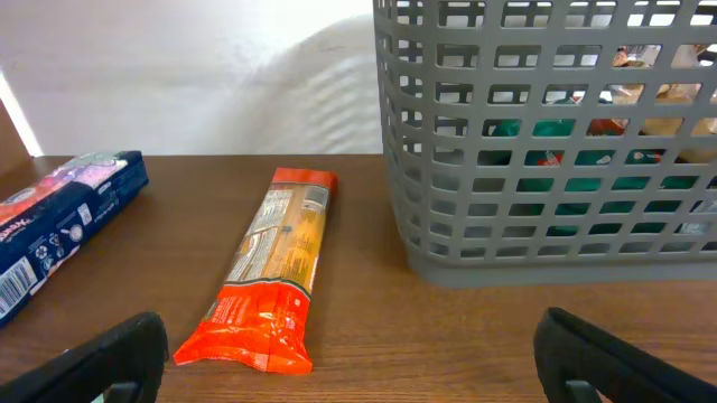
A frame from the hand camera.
- I need to center on the orange packet seen at (x=252, y=325). Shift left or right?
- Left
- How far does the hand need to go straight ahead to be even with the orange packet seen at (x=252, y=325)?
- 12.8 centimeters
